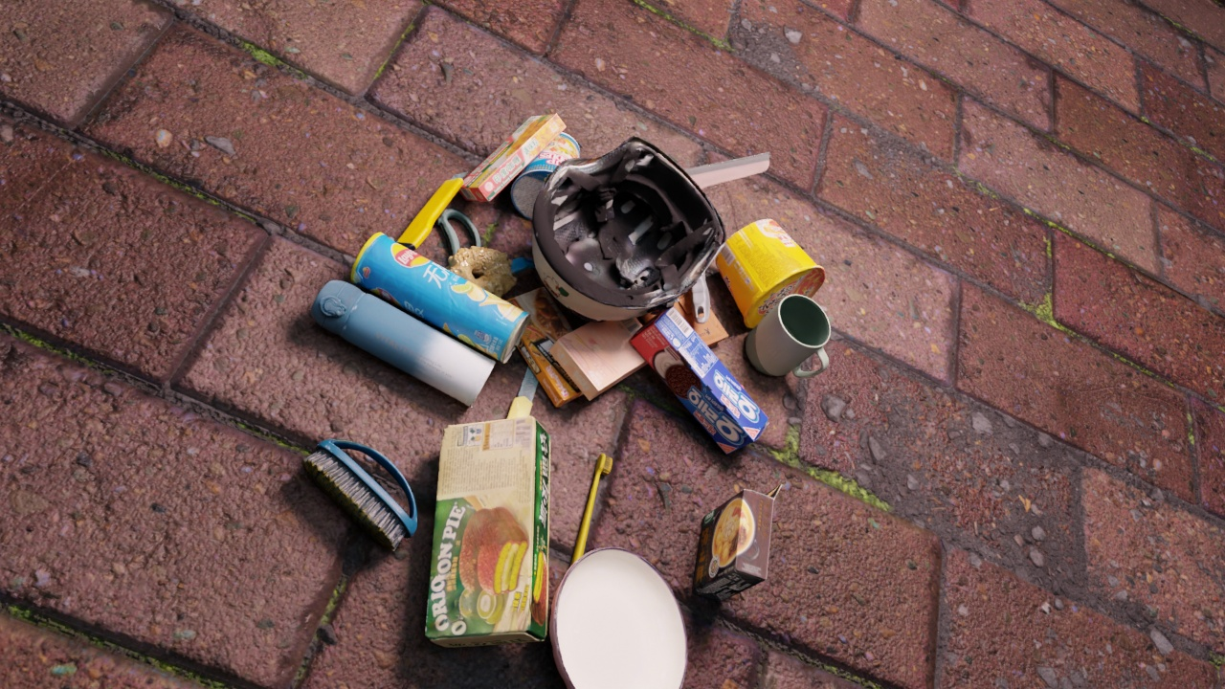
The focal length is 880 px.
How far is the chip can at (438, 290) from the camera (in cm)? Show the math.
Edges: (358, 254), (518, 342)
Actual size parallel to the image plane ≈ 22.2 cm
Size in pixels = √((518 - 358)² + (342 - 254)²) = 183 px
Depth = focal length × actual size / size in pixels = 880 × 22.2 / 183 = 106.8 cm
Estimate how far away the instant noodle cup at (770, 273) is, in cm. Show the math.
Edges: (739, 311), (823, 267)
Actual size parallel to the image plane ≈ 13.8 cm
Size in pixels = √((823 - 739)² + (311 - 267)²) = 95 px
Depth = focal length × actual size / size in pixels = 880 × 13.8 / 95 = 127.8 cm
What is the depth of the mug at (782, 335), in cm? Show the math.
Edges: (746, 337), (830, 337)
Actual size parallel to the image plane ≈ 11.8 cm
Size in pixels = 830 - 746 = 84 px
Depth = focal length × actual size / size in pixels = 880 × 11.8 / 84 = 123.6 cm
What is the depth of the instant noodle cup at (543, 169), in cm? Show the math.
Edges: (572, 135), (514, 209)
Actual size parallel to the image plane ≈ 13.2 cm
Size in pixels = √((572 - 514)² + (209 - 135)²) = 94 px
Depth = focal length × actual size / size in pixels = 880 × 13.2 / 94 = 123.6 cm
